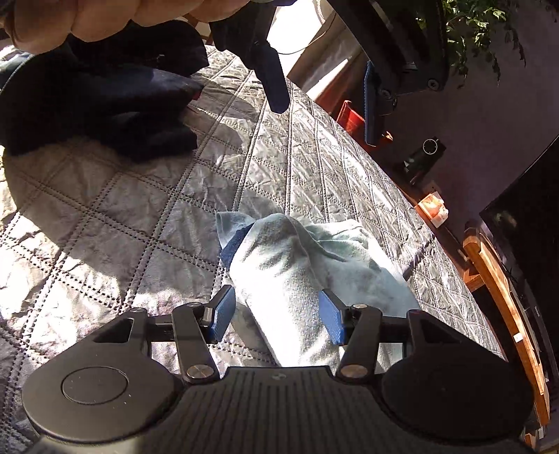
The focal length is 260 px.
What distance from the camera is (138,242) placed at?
6.01 inches

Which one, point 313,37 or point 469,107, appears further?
point 313,37

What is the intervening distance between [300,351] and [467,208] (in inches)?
47.69

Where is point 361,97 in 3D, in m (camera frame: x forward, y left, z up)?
(1.072, -0.389, 0.646)

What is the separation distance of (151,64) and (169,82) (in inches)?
3.90

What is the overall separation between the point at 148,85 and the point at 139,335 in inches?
9.60

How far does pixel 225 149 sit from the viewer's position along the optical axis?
0.261 meters

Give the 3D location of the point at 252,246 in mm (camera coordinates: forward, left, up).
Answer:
(157, 16, -7)

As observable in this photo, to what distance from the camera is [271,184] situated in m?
0.265

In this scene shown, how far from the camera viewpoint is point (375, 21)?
0.079 meters

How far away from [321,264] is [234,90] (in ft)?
1.093

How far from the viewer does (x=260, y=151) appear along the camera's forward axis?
0.295 m

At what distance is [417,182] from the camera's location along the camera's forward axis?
1.032 meters

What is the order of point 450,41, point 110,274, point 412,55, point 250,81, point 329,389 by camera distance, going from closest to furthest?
point 329,389, point 412,55, point 110,274, point 250,81, point 450,41

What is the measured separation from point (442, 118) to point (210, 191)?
1.094 metres

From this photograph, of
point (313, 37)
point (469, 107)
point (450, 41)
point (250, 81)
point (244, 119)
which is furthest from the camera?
point (313, 37)

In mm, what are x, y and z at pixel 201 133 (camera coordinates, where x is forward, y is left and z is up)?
(257, 84, 108)

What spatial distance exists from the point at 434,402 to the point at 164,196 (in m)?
0.201

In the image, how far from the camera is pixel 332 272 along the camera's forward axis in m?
0.194

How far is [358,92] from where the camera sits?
1058mm

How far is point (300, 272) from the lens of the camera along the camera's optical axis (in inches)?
5.97

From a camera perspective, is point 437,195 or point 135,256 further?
point 437,195

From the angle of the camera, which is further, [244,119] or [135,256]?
[244,119]
